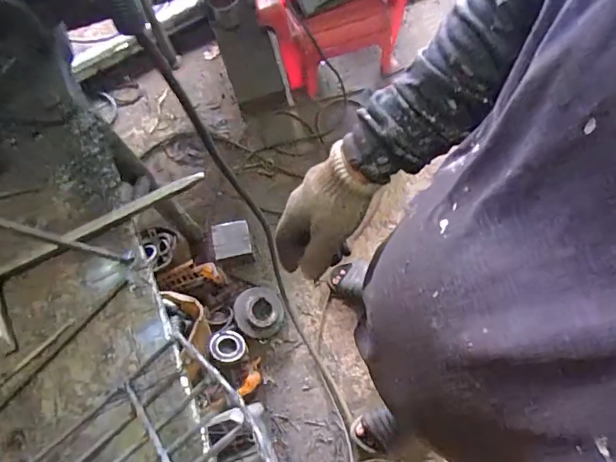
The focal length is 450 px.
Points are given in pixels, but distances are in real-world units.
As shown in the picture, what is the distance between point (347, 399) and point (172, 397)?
0.88 meters

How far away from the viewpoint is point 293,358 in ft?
4.02

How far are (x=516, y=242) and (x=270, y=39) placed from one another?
48.19 inches

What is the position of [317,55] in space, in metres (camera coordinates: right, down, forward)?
(0.030, -0.534, 1.384)

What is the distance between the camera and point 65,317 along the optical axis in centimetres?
39.8

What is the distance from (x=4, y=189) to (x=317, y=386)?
956mm

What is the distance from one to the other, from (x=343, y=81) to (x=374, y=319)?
4.116ft

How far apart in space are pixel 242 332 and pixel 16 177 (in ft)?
2.73

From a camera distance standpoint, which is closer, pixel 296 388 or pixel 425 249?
pixel 425 249

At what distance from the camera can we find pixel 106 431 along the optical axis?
0.37m

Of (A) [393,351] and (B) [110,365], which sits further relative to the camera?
(B) [110,365]

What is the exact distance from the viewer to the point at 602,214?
192 millimetres

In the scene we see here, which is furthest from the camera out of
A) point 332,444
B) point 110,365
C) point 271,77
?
point 271,77

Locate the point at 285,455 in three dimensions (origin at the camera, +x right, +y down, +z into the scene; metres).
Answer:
(-0.056, 0.568, 1.149)

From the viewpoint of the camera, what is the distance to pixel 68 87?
1.470 feet

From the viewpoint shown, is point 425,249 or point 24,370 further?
point 24,370

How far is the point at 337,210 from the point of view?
43.4 centimetres

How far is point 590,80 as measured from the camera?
0.19 metres

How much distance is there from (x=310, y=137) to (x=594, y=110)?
1.29 metres

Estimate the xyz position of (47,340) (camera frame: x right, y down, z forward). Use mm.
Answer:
(-226, 95, 395)

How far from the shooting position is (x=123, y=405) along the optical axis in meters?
0.38

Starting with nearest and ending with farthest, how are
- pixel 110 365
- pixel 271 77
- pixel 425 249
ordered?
1. pixel 425 249
2. pixel 110 365
3. pixel 271 77

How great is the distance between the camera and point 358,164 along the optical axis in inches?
16.48
